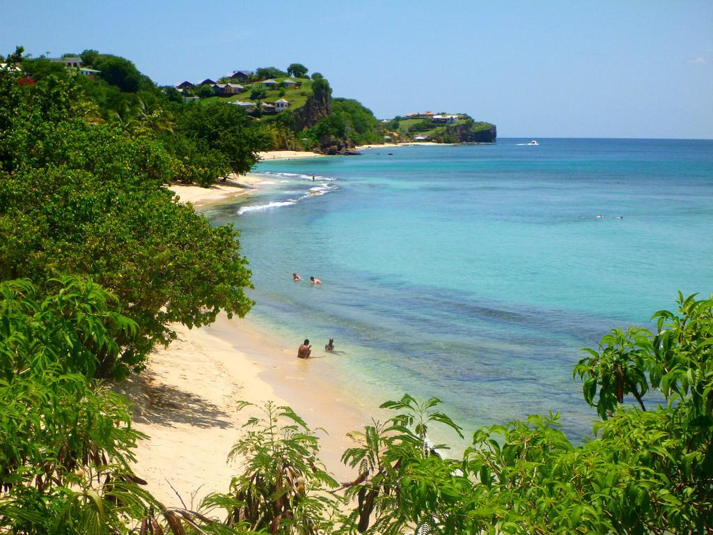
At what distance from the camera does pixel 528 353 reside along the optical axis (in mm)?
18078

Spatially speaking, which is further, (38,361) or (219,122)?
(219,122)

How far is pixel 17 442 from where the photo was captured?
320 cm

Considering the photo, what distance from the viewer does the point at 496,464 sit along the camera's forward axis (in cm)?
443

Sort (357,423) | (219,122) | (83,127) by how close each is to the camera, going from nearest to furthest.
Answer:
(357,423), (83,127), (219,122)

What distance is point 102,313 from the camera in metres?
4.46

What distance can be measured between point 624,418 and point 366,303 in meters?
19.9

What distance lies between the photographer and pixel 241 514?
4324mm

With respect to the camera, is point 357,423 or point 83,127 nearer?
point 357,423

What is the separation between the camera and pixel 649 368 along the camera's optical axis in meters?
4.23

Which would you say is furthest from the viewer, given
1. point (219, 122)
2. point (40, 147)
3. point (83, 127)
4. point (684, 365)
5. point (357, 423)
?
point (219, 122)

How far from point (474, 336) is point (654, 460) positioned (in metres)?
16.1

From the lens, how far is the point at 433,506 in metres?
3.73

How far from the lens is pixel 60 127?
55.0 feet

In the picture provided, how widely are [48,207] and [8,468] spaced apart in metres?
9.33

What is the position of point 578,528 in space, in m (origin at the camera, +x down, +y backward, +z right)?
(1.28, -3.43, 1.08)

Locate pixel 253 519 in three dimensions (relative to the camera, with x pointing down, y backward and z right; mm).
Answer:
(1549, -4312, -636)

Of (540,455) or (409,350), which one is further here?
(409,350)

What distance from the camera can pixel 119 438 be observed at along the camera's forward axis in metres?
3.60

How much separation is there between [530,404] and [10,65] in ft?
59.4

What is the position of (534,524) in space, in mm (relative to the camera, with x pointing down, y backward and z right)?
(1278, -3490, 886)

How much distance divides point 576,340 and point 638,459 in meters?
16.7

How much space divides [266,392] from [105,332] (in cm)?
1040
